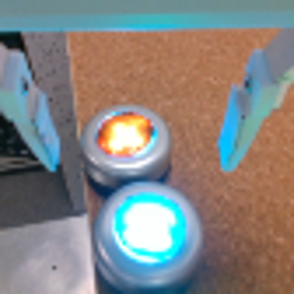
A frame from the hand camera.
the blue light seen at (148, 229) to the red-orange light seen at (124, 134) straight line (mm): 75
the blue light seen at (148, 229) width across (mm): 42
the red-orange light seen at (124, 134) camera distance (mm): 262
